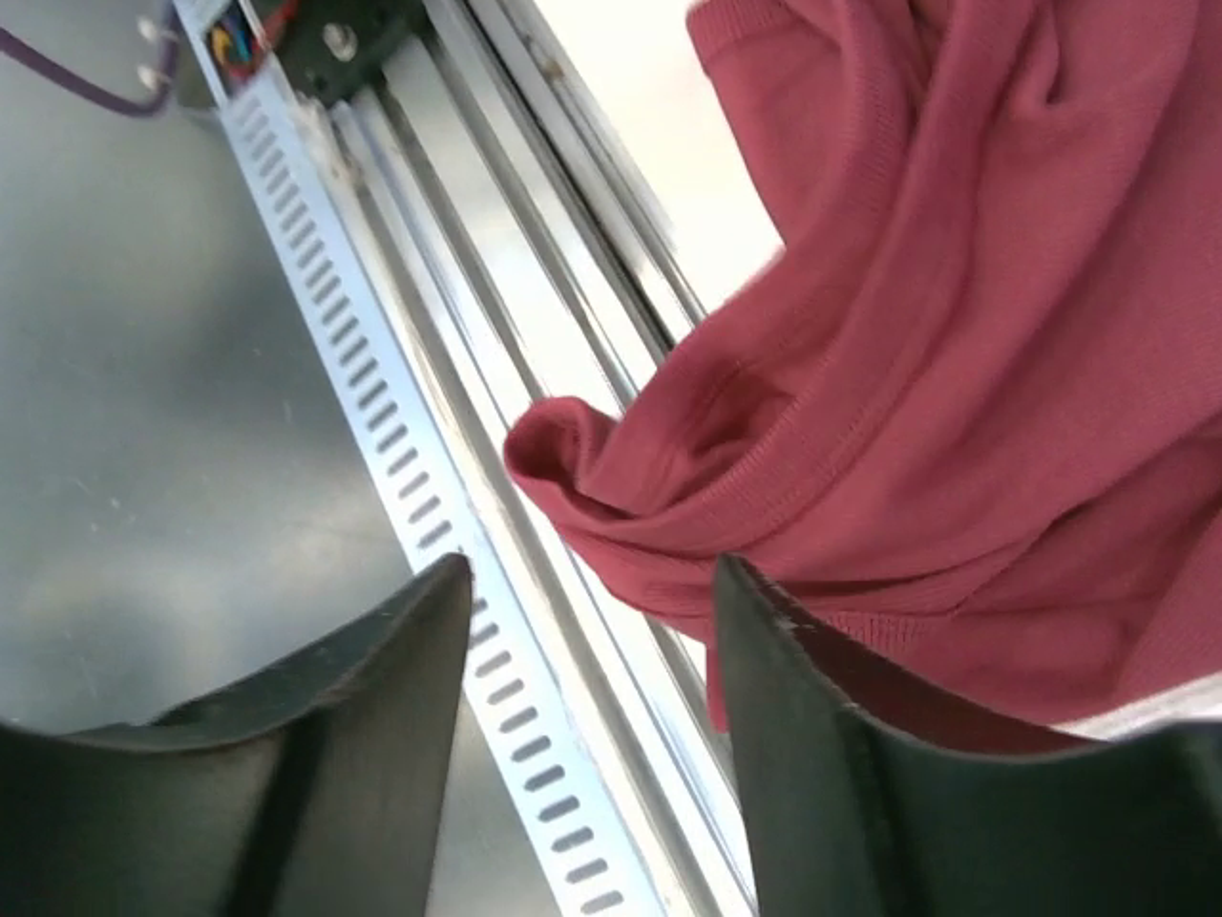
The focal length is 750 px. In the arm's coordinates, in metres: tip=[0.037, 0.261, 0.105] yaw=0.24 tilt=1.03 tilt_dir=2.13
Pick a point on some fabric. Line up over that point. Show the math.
Fabric: pixel (948, 421)
Spot straight below the gripper: (689, 556)
Error right in the image ≈ 0.063 m
Error up in the image ≈ 0.032 m
Image right, in the arm's axes = (cos(yaw), sin(yaw)) = (cos(0.24), sin(0.24)) = (0.971, 0.238)
Image up, in the arm's axes = (-sin(yaw), cos(yaw)) = (-0.238, 0.971)
Move = error right × image right + error up × image up = 0.063 × (0.971, 0.238) + 0.032 × (-0.238, 0.971) = (0.054, 0.046) m
New position = tip + move = (0.037, 0.261) + (0.054, 0.046) = (0.091, 0.307) m
Length of the move = √(0.054² + 0.046²) = 0.071 m
Lined up before the move (within 0.02 m)? 0.071 ≥ 0.02, so no
